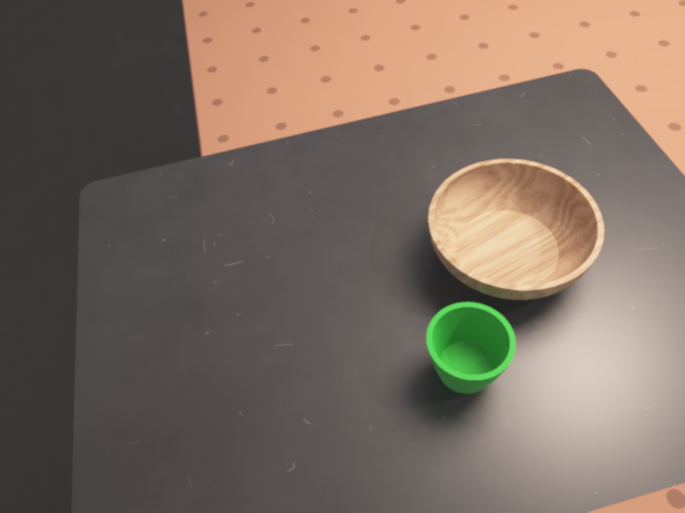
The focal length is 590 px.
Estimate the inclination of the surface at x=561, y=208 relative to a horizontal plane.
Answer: 55 degrees
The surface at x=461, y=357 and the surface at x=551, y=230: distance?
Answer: 0.139m
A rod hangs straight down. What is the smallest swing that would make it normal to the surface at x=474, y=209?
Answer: 40 degrees
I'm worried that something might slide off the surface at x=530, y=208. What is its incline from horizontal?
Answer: 40 degrees
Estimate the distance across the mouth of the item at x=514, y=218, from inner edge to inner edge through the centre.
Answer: 0.120m
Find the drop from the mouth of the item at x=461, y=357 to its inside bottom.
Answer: 0.036m
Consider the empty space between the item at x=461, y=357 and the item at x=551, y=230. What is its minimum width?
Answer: 0.017m
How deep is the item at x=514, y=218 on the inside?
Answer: 0.036m
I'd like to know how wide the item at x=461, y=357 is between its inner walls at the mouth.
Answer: 0.050m
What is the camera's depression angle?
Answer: 53 degrees
